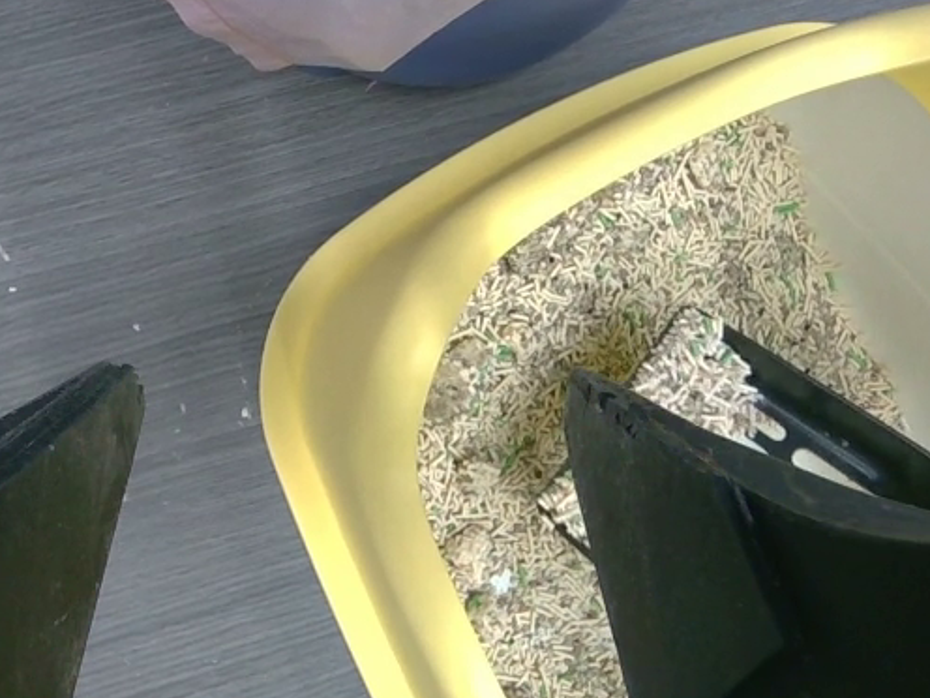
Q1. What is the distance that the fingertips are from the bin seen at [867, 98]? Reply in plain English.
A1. 25.0 cm in a straight line.

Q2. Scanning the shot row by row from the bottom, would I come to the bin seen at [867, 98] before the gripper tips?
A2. No.

